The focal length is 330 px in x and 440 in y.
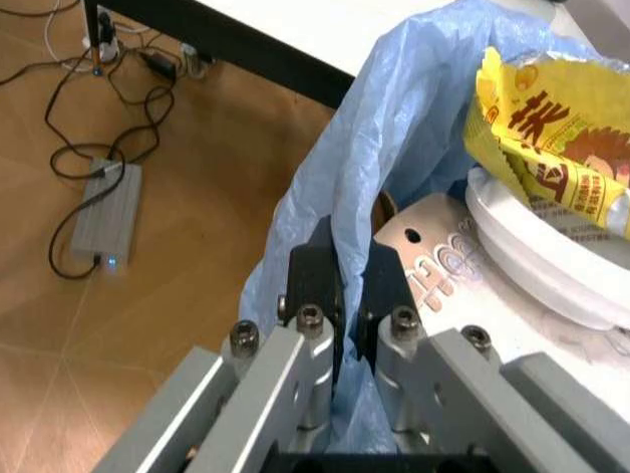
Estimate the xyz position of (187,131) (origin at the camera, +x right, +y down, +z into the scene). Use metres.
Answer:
(-0.477, -0.294, 1.206)

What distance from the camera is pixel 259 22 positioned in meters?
0.274

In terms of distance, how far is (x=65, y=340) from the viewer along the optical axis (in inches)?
30.64

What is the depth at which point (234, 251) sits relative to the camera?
105.5 cm

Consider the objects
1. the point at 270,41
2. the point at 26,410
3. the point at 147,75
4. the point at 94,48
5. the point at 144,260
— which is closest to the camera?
the point at 270,41

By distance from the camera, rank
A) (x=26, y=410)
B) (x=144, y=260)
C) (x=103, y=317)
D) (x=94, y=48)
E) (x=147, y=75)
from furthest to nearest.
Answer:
1. (x=147, y=75)
2. (x=94, y=48)
3. (x=144, y=260)
4. (x=103, y=317)
5. (x=26, y=410)

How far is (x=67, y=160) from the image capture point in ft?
3.226

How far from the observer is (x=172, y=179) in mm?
1092

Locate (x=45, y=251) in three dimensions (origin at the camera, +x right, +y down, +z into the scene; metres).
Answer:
(-0.714, 0.030, 0.848)

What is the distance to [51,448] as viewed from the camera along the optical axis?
2.248 feet

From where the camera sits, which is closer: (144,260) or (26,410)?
(26,410)

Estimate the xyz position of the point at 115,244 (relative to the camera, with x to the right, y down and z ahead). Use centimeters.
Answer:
(-54.7, 1.7, 88.3)

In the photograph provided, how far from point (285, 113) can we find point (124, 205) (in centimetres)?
75.6

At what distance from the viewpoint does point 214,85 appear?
4.498ft

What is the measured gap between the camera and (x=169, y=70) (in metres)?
1.282

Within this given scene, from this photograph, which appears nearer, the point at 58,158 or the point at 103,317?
the point at 103,317

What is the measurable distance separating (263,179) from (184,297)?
1.522ft

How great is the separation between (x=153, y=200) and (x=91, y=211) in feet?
0.579

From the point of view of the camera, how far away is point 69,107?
1.064m

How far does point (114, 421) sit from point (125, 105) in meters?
0.817

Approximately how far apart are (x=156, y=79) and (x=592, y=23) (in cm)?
176.9

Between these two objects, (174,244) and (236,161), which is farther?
(236,161)

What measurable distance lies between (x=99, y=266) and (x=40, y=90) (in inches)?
21.64
